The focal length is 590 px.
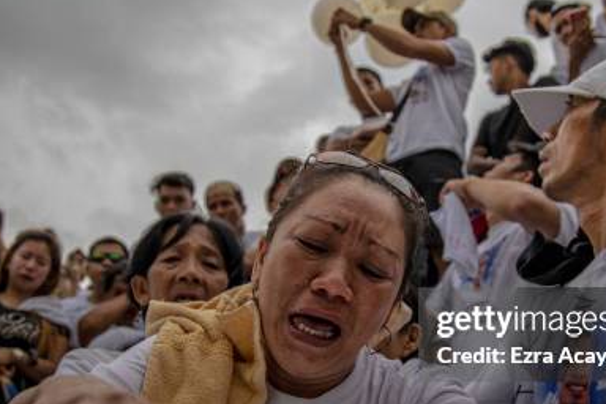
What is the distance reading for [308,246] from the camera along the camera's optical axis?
4.23 ft

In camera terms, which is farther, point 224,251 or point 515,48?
point 515,48

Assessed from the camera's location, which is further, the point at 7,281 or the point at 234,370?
the point at 7,281

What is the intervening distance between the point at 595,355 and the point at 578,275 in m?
0.35

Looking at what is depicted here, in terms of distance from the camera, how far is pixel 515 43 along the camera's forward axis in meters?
3.91

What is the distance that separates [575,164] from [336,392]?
3.52 feet

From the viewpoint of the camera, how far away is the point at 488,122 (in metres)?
3.97

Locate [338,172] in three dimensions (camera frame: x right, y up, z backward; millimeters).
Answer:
(89, 71, -1447)

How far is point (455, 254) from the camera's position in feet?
8.79

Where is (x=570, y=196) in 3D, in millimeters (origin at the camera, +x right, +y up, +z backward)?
(844, 17, -1817)

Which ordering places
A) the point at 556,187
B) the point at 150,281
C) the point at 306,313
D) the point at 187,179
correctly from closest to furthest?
1. the point at 306,313
2. the point at 556,187
3. the point at 150,281
4. the point at 187,179

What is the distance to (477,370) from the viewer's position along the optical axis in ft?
5.35

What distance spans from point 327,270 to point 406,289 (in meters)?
0.37

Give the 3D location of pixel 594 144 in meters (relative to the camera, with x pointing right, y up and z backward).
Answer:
(0.90, 0.18, -1.78)

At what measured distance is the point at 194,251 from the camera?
8.28 ft

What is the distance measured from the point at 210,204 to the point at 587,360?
384 centimetres

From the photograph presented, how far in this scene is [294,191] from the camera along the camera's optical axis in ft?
4.96

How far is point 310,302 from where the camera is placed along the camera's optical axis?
4.04 feet

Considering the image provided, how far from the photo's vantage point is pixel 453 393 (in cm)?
123

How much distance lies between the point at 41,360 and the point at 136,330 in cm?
92

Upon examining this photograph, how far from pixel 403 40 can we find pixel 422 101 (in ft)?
1.50

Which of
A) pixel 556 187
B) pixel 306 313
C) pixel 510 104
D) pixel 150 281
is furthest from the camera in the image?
pixel 510 104

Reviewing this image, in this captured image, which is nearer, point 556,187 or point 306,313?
point 306,313
